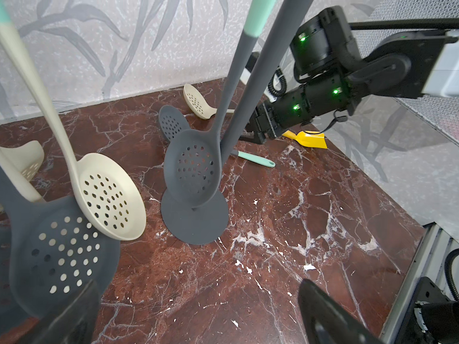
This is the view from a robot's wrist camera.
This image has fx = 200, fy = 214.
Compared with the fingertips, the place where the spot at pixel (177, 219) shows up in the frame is higher.
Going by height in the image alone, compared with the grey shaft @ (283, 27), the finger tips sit lower.
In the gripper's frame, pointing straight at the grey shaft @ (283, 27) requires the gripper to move up.
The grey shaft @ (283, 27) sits 18.9cm from the gripper's fingertips.
